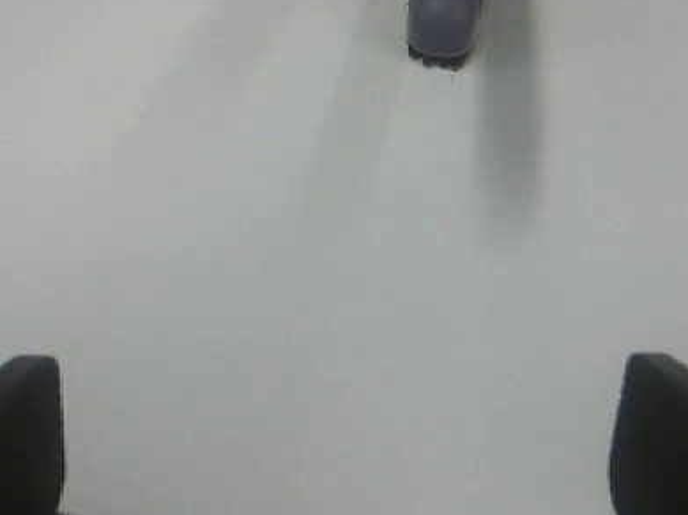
Does the gap between the lens and the point at (536, 402) exceed 20 cm? -> yes
Of the two, the point at (9, 415) and the point at (658, 305), which is closest to the camera? -> The point at (9, 415) is nearer.
From this vantage point, how far off is the point at (420, 147)? -> It's about 45.5 cm away.
